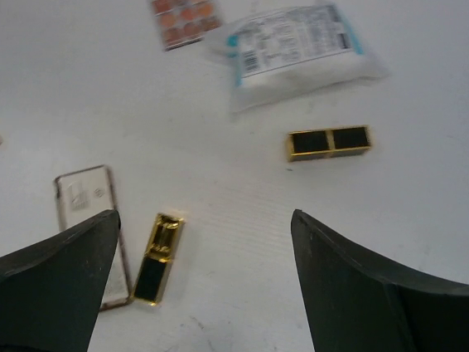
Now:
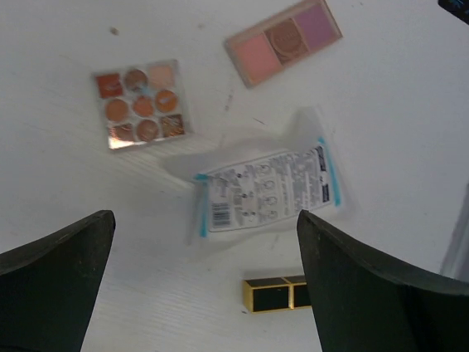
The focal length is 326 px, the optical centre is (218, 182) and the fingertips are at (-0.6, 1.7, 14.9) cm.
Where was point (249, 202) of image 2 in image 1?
[271, 43]
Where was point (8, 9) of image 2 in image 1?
out of view
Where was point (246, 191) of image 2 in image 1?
[267, 34]
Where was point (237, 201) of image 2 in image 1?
[261, 46]
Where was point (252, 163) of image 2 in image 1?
[270, 17]
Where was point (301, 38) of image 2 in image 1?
out of view
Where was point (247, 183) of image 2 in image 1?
[267, 28]
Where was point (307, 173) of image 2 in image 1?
[320, 21]
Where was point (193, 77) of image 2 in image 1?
out of view
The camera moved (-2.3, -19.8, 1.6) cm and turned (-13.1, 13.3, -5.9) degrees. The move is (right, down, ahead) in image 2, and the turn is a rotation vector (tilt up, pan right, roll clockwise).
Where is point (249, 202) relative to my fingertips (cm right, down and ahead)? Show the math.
Same point in image 1: (271, 43)
Lens distortion: small
Without the rotation = (271, 43) rotated by (13.1, -13.3, 5.9) degrees = (216, -50)
Parallax in y = -50 - 202 = -252 px
Pixels from centre = -50 - 182 = -232 px
Depth = (focal length × move down - pixels from centre × move ahead) / parallax = (326 × (-19.8) - (-232) × 1.6) / (-252) = (-6454.8 - (-371.2)) / (-252) = -6083.6 / (-252) = 24.1 cm
Right of the camera = (x - centre x) × depth / focal length = (249 - 218) × 24.1 / 326 = 2.3 cm
Down from the camera = (y - centre y) × depth / focal length = (202 - 182) × 24.1 / 326 = 1.5 cm
Offset = (right, down, depth) - fingertips = (2.3, 1.5, 24.1) - (-0.6, 1.7, 14.9) = (2.9, -0.2, 9.2) cm
Between the fingers? no
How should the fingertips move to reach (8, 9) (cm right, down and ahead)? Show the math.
Same point in image 1: out of view, so can't triangulate
Depth ≈ 24.8 cm
Right of the camera ≈ -16.2 cm
Down from the camera ≈ -13.4 cm
Offset = (right, down, depth) - fingertips = (-16.2, -13.4, 24.8) - (-0.6, 1.7, 14.9) = (-15.6, -15.1, 9.9) cm
Between the fingers? no
